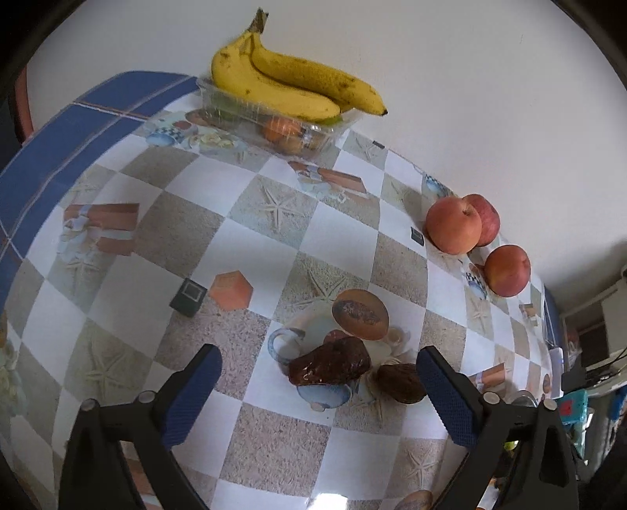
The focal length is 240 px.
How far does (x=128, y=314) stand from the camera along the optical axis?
12.9 centimetres

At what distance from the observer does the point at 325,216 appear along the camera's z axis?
22.2 centimetres

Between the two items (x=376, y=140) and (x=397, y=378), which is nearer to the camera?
(x=397, y=378)

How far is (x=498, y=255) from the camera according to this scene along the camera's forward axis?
0.273 m

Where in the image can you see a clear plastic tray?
[270,125]

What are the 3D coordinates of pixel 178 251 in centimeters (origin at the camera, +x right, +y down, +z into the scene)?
(-10.4, -1.8, 16.0)

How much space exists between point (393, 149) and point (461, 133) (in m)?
0.117

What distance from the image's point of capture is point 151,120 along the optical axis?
20.2 cm

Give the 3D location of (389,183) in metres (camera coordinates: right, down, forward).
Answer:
(0.096, -0.122, 0.294)

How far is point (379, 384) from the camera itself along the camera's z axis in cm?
17.3

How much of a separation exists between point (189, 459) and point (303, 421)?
8.6 centimetres

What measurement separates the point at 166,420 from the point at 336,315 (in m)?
0.147

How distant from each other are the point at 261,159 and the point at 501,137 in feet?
1.174

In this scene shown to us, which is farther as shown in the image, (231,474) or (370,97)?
(370,97)

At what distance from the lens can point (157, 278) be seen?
14.6cm

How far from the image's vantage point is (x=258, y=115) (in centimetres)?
20.8

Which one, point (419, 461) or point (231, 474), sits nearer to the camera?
point (231, 474)

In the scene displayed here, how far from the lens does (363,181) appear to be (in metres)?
0.275
